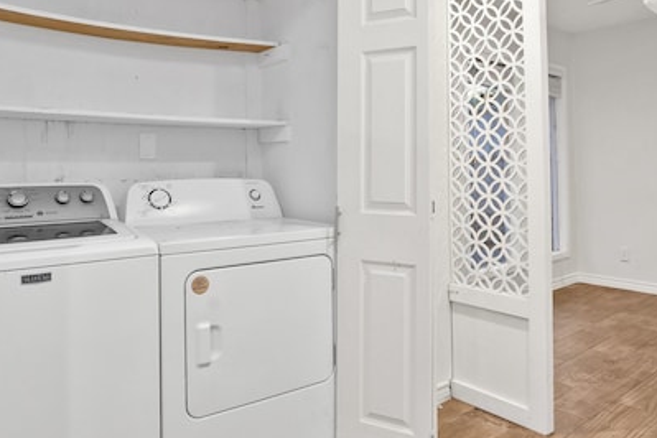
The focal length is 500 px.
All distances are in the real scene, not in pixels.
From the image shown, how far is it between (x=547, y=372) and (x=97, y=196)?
7.11ft

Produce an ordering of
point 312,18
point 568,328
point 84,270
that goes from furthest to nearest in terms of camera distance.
point 568,328
point 312,18
point 84,270

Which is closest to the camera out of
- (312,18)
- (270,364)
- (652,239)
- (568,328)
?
(270,364)

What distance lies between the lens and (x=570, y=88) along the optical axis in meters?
5.04

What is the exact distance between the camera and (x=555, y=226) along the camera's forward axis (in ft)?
16.9

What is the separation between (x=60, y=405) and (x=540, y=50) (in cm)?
231

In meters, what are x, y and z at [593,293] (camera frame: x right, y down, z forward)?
(2.55, 0.71, 4.73)

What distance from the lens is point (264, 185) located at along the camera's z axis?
103 inches

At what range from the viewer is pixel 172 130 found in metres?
2.61

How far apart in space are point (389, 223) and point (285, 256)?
43cm

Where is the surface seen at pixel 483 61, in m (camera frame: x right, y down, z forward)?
(0.80, -0.81, 2.48)

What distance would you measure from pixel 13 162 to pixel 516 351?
2.43 m

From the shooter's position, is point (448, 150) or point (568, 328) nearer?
point (448, 150)

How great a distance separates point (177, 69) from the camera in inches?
102

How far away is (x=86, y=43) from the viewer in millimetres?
2351

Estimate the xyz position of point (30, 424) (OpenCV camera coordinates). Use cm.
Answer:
(-87, 59, 155)

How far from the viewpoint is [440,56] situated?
258cm

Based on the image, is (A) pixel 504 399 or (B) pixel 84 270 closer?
(B) pixel 84 270

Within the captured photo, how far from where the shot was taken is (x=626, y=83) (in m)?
4.68

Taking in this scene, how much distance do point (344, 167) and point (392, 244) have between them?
14.9 inches

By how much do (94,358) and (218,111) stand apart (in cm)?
151

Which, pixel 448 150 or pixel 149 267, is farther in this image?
pixel 448 150

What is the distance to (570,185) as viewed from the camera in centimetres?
510
